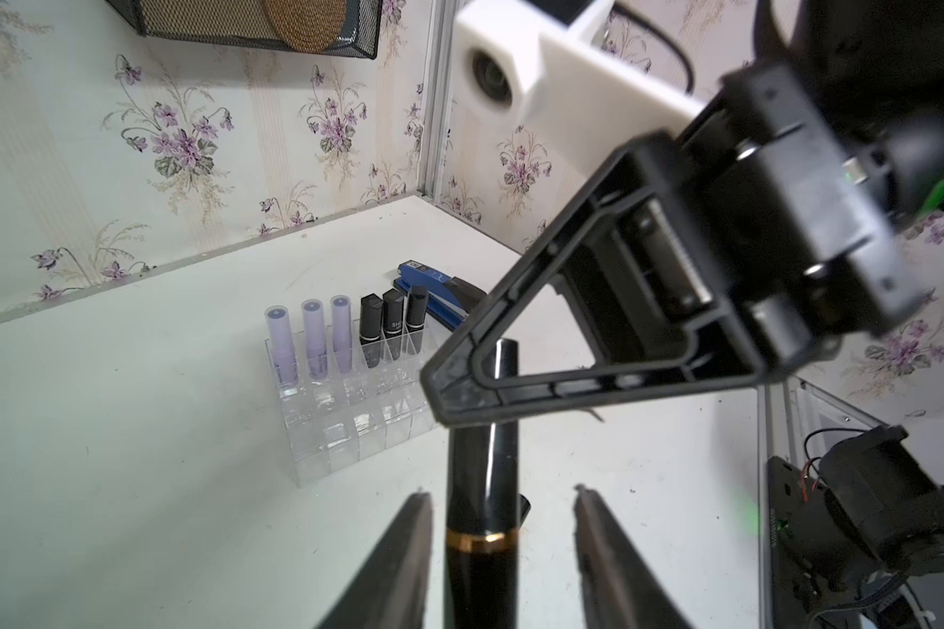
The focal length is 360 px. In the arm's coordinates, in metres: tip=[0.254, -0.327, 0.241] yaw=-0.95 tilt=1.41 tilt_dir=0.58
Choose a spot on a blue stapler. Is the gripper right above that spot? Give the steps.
Blue stapler: pixel (439, 290)
Where the gripper would land: (506, 507)
Error right in the picture ≈ -0.039 m
Error up in the picture ≈ 0.349 m
Picture right, in the arm's axes = (cos(yaw), sin(yaw)) = (cos(-0.95), sin(-0.95)) = (0.582, -0.813)
Picture up, in the arm's axes = (-sin(yaw), cos(yaw)) = (0.813, 0.582)
Move = error right * picture right + error up * picture up = -0.039 * (0.582, -0.813) + 0.349 * (0.813, 0.582) = (0.261, 0.235) m
New position = tip + move = (0.254, -0.327) + (0.261, 0.235) = (0.515, -0.092) m
Distance to move = sqrt(0.261^2 + 0.235^2) = 0.351 m
Lined up (within 0.02 m)? 0.351 >= 0.02, so no
